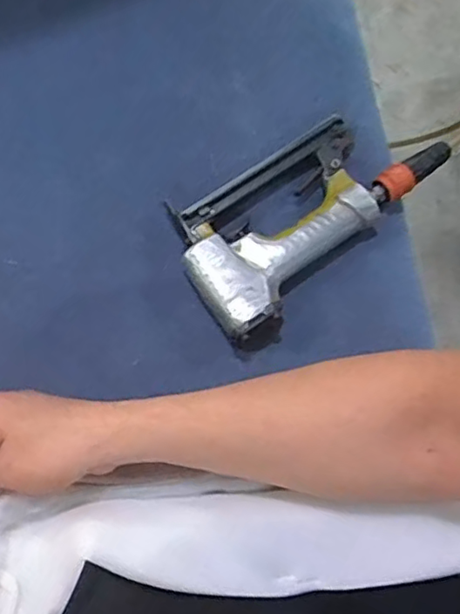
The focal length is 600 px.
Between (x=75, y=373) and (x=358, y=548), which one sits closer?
(x=358, y=548)

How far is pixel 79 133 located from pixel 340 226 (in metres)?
0.259

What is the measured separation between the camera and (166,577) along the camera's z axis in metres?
0.404

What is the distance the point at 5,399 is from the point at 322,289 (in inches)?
11.28

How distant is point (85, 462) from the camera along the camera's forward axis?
15.51 inches

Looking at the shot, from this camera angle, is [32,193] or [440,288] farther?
[440,288]

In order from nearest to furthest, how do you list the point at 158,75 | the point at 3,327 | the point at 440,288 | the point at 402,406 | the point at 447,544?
the point at 402,406
the point at 447,544
the point at 3,327
the point at 158,75
the point at 440,288

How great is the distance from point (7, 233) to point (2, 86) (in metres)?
0.156

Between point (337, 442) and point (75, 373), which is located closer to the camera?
point (337, 442)

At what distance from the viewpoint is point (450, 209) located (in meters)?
1.321

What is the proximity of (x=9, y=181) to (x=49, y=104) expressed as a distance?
8.8cm

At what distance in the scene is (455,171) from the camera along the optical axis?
52.39 inches

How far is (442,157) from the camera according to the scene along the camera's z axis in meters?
0.544

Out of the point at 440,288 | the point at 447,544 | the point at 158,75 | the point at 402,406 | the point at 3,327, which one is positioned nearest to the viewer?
the point at 402,406

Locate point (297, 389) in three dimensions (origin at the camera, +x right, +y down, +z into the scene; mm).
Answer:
(44, 54, 397)

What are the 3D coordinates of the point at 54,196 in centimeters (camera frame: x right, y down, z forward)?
(-16.3, -10.2, 54.8)

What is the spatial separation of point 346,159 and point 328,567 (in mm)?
338

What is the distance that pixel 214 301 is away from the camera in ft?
1.647

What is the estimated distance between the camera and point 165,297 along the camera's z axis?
531mm

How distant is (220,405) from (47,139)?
1.057 ft

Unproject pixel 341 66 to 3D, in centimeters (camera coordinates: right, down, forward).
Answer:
(10.3, -22.6, 57.9)

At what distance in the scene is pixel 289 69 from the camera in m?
0.571

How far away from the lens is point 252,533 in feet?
1.439
